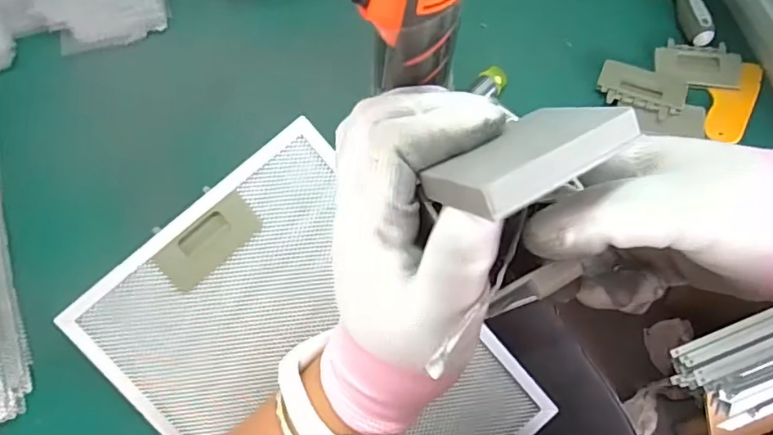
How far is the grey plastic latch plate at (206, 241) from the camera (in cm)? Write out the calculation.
Edges: (167, 277), (250, 205)
Real span ~ 9.2 cm
Span in the image = sqrt((250 - 167)**2 + (277 - 205)**2) = 110 px
Focal length ~ 550 px
Distance = focal length * real span / span in the image = 550 * 9.2 / 110 = 46.0 cm
